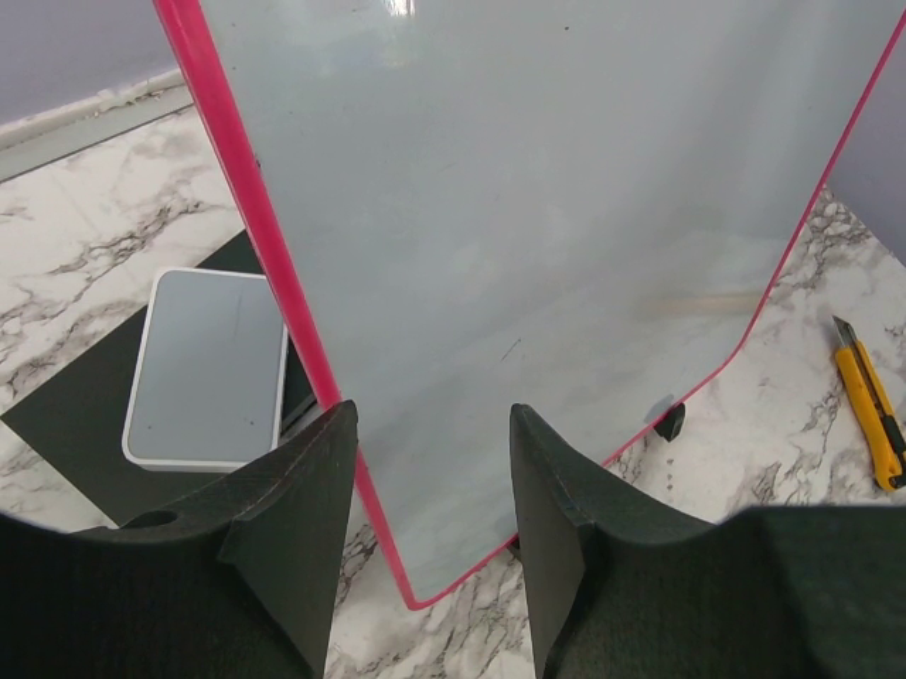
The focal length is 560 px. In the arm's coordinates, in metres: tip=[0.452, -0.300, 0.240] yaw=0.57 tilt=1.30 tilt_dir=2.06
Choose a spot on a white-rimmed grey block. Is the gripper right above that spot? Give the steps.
White-rimmed grey block: at (205, 396)
Where the gripper would land: (401, 455)
Offset right in the image ≈ -0.083 m
Offset up in the image ≈ 0.045 m
Image right, in the arm's axes = (cos(yaw), sin(yaw)) = (cos(0.57), sin(0.57)) = (0.842, 0.540)
Image up, in the arm's axes = (-sin(yaw), cos(yaw)) = (-0.540, 0.842)
Move = offset right × image right + offset up × image up = -0.083 × (0.842, 0.540) + 0.045 × (-0.540, 0.842) = (-0.094, -0.007) m
New position = tip + move = (0.452, -0.300) + (-0.094, -0.007) = (0.358, -0.307) m
Length of the move = √((-0.094)² + (-0.007)²) = 0.094 m
Lined up (within 0.02 m)? 0.094 ≥ 0.02, so no
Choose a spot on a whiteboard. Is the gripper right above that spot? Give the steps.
Whiteboard: at (530, 201)
Where the gripper would land: (401, 455)
Offset right in the image ≈ 0.023 m
Offset up in the image ≈ 0.060 m
Image right, in the arm's axes = (cos(yaw), sin(yaw)) = (cos(0.57), sin(0.57)) = (0.842, 0.540)
Image up, in the arm's axes = (-sin(yaw), cos(yaw)) = (-0.540, 0.842)
Move = offset right × image right + offset up × image up = 0.023 × (0.842, 0.540) + 0.060 × (-0.540, 0.842) = (-0.013, 0.063) m
New position = tip + move = (0.452, -0.300) + (-0.013, 0.063) = (0.439, -0.237) m
Length of the move = √((-0.013)² + 0.063²) = 0.064 m
Lined up (within 0.02 m)? 0.064 ≥ 0.02, so no
